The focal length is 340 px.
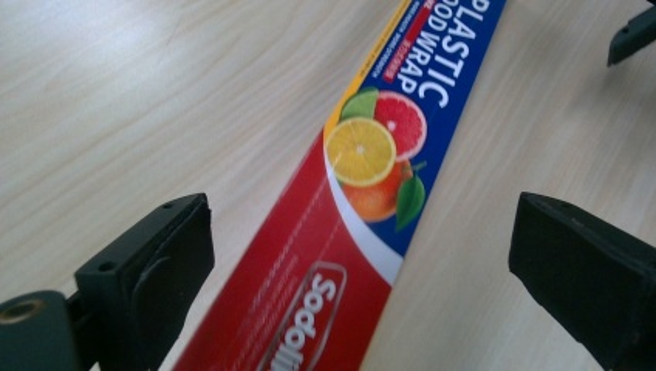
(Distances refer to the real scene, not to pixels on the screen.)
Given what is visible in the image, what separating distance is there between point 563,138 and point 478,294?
0.403 ft

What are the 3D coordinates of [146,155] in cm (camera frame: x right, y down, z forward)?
(-10.0, -1.7, 18.3)

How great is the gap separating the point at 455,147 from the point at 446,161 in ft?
0.041

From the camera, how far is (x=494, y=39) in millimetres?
246

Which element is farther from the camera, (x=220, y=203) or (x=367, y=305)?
(x=220, y=203)

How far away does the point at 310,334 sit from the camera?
0.361ft

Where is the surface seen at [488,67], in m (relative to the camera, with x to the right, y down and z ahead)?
(0.112, -0.083, 0.234)

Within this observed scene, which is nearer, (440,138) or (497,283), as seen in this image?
(440,138)

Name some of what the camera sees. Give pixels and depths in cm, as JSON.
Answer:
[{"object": "box", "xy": [348, 231], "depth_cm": 12.4}]

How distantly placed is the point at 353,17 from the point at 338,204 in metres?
0.173

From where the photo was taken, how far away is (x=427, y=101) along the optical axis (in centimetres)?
15.1

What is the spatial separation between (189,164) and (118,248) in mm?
125

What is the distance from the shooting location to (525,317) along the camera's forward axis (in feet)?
0.551

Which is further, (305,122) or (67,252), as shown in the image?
(305,122)

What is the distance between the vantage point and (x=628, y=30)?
194mm

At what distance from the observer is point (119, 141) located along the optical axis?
18.5 cm

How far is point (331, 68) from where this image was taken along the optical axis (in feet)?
0.726

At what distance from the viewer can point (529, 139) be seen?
0.213 m
